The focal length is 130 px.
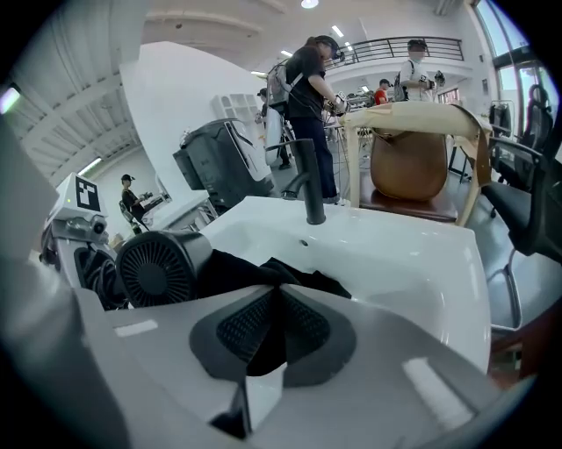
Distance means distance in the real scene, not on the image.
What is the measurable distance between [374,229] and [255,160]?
5.556 feet

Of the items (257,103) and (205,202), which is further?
(257,103)

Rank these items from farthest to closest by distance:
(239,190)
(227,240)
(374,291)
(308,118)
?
1. (239,190)
2. (308,118)
3. (227,240)
4. (374,291)

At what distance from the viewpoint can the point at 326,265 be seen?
29.5 centimetres

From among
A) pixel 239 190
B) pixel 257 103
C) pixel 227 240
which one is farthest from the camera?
pixel 257 103

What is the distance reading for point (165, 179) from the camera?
1.321 m

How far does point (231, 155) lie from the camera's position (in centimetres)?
134.7

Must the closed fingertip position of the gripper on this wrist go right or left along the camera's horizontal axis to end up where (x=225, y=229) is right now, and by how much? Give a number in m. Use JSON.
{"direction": "left", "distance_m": 0.168}

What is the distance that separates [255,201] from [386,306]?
520 millimetres

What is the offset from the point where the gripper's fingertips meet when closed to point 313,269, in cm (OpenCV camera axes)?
(10.2, 7.2, 22.6)

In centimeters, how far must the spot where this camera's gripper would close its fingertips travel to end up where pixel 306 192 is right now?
21.8

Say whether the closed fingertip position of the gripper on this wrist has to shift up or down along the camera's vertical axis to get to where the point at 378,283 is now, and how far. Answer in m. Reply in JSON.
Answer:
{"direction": "down", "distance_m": 0.070}

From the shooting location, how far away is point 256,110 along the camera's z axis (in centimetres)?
269.7

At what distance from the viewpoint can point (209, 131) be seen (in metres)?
1.112

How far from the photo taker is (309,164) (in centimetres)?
24.6

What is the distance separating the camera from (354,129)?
25.8 cm

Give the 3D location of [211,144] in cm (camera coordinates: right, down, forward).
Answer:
(-67.9, -80.8, 117.9)

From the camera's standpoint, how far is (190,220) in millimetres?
990

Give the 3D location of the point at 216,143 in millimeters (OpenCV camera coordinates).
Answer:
(-627, -820, 1195)

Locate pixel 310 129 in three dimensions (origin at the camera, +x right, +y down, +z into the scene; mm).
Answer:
(245, -681, 843)

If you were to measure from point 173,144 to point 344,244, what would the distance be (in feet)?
9.440

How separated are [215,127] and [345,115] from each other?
1.397 meters

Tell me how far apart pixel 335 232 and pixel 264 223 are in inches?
8.01

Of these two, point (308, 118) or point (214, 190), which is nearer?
point (308, 118)

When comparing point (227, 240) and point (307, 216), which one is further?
point (227, 240)

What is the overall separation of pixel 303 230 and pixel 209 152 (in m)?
1.411

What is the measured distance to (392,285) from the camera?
0.190 metres
